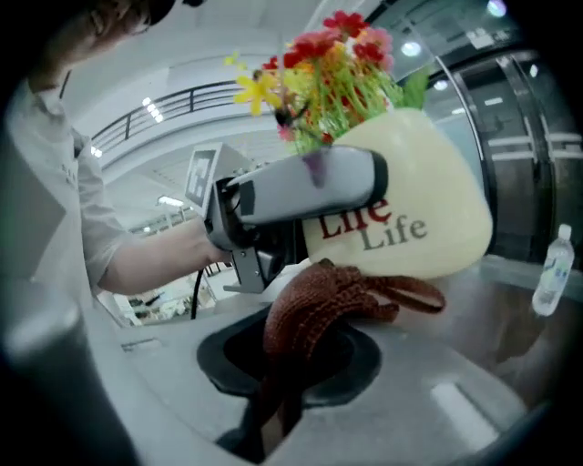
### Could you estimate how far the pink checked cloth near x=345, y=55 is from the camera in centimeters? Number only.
No pink checked cloth in this image

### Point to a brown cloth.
x=322, y=300

